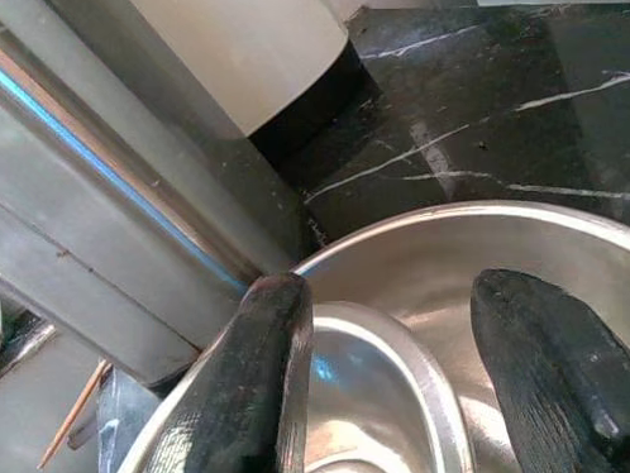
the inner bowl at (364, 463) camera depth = 155 mm.
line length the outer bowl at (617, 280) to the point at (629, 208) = 58 mm.
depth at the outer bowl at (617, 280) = 129 mm.
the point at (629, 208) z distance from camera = 173 mm.
